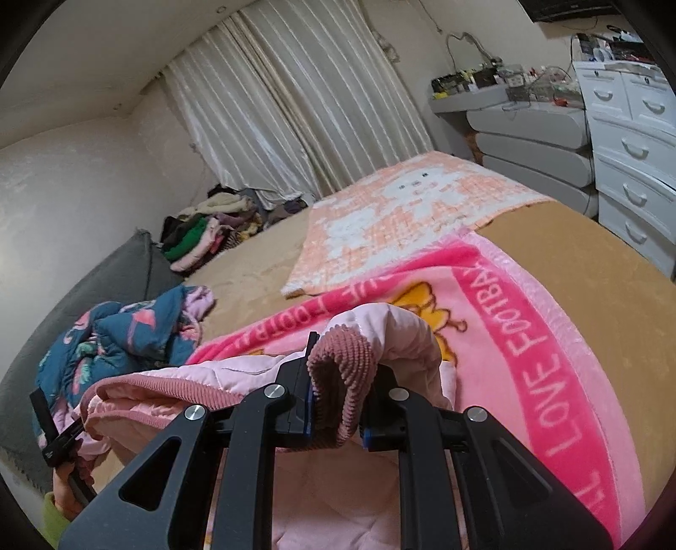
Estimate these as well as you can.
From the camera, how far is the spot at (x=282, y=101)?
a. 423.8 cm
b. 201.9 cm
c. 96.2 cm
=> b. 201.9 cm
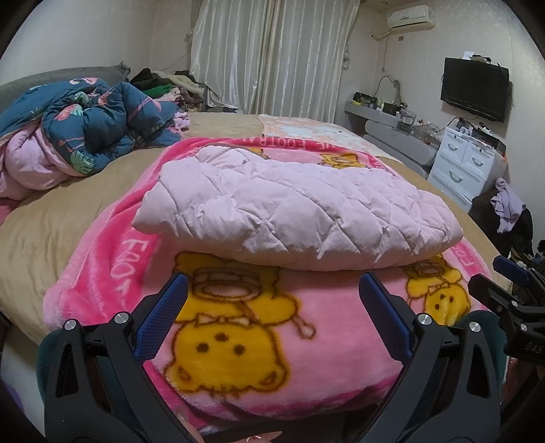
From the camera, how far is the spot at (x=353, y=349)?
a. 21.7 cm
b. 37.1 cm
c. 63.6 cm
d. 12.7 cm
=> a. 21.7 cm
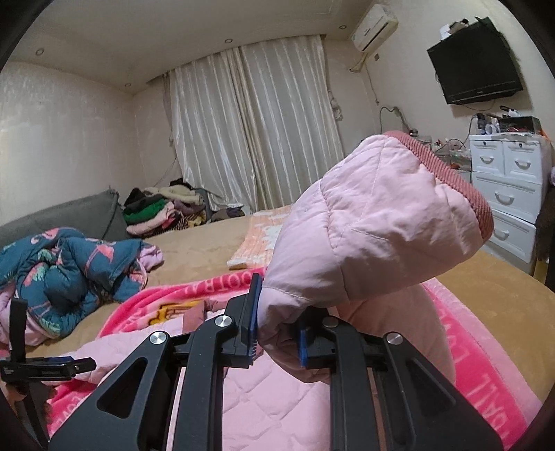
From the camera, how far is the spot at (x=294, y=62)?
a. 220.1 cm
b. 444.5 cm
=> a. 220.1 cm
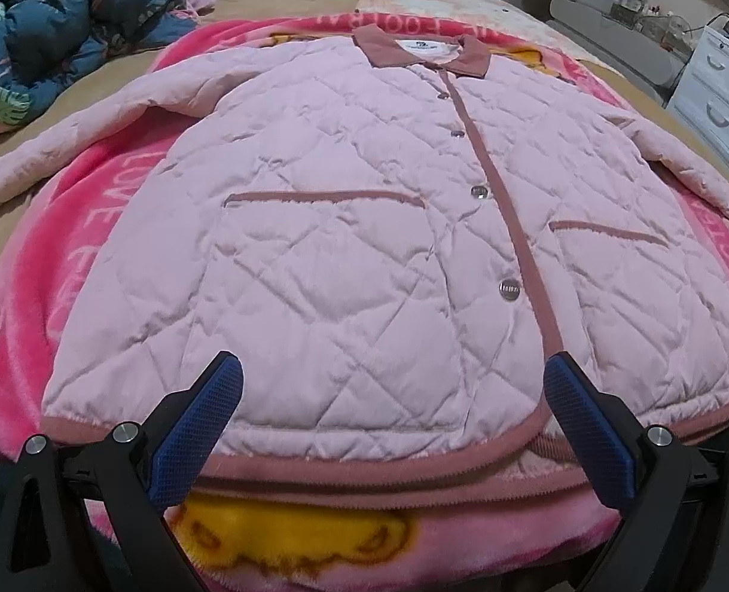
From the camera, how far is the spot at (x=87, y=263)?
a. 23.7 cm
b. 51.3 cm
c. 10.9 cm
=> a. 23.7 cm
